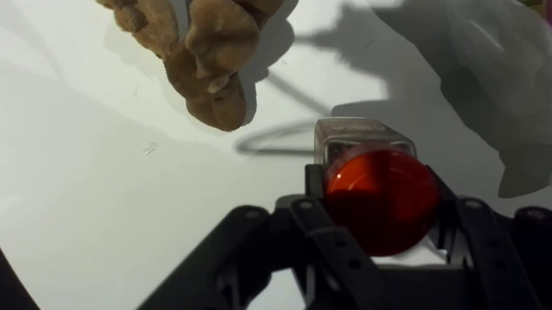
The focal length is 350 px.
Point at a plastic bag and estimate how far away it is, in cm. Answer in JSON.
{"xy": [540, 72], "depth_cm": 22.0}
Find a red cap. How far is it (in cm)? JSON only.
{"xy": [383, 197], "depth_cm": 13.5}
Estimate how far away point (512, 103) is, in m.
0.26
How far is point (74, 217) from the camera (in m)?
0.33
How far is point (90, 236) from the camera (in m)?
0.34
